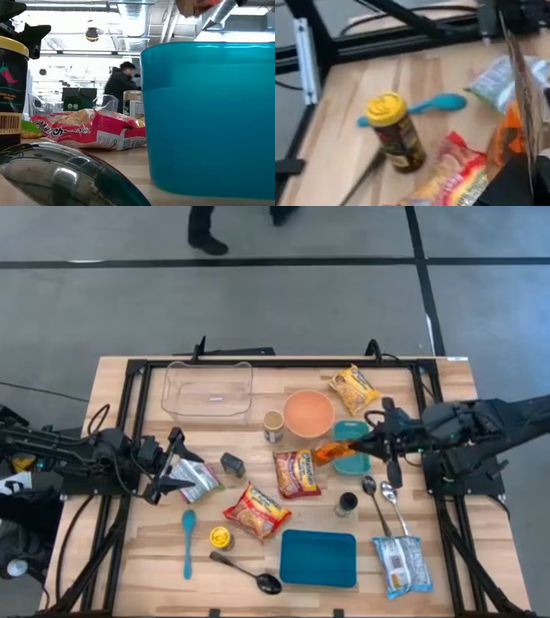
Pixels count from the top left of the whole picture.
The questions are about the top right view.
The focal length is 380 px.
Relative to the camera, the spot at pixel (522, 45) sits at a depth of 677 mm.
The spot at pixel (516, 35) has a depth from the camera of 704 mm.
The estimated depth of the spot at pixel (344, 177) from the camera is 564 mm.
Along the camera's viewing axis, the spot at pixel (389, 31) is 796 mm out.
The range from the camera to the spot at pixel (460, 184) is 440 mm.
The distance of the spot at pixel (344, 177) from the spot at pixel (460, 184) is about 193 mm.
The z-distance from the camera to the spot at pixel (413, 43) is 751 mm.
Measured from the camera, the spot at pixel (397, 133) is 485 mm away.
